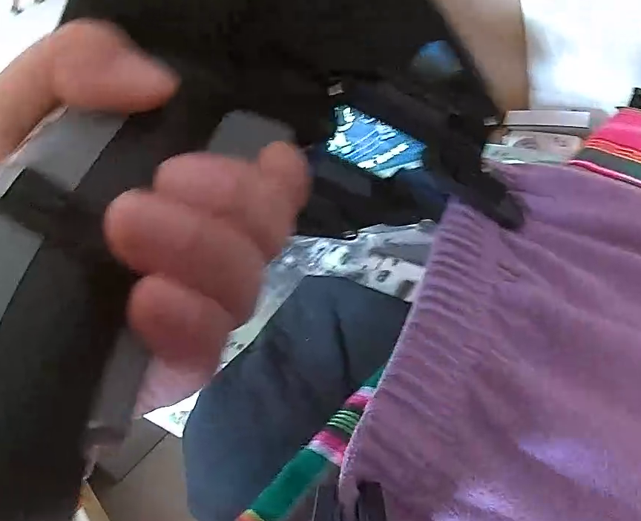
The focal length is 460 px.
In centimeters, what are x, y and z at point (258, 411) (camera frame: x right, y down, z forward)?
(-4.7, 11.1, 32.3)

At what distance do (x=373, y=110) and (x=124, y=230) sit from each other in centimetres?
10.0

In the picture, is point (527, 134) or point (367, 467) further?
point (527, 134)

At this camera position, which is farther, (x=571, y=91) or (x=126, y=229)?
(x=571, y=91)

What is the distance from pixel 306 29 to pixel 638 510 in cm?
17.7

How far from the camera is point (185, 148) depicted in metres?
0.087

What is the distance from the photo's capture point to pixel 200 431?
1.099 ft

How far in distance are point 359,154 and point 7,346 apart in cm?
62.0

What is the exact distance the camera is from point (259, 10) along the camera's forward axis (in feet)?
0.314

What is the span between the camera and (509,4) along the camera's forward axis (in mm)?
1099

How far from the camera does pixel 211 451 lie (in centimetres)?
31.9

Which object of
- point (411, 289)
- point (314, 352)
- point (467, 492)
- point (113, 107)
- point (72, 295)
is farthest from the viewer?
point (411, 289)

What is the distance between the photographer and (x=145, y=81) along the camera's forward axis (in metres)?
0.083

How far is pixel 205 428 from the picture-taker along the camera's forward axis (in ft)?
1.093

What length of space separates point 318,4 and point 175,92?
40 mm

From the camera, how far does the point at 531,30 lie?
1.194 m

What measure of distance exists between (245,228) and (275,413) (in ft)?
0.860

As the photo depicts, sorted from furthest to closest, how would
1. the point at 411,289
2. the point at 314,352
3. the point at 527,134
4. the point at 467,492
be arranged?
the point at 527,134 → the point at 411,289 → the point at 314,352 → the point at 467,492

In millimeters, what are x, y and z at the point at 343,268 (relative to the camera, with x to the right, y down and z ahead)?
(24, 8, 490)

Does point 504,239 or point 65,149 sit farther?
point 504,239

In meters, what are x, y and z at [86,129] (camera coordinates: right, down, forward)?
(-0.044, -0.027, 0.077)

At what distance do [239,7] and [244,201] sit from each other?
50mm

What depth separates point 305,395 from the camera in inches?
12.76
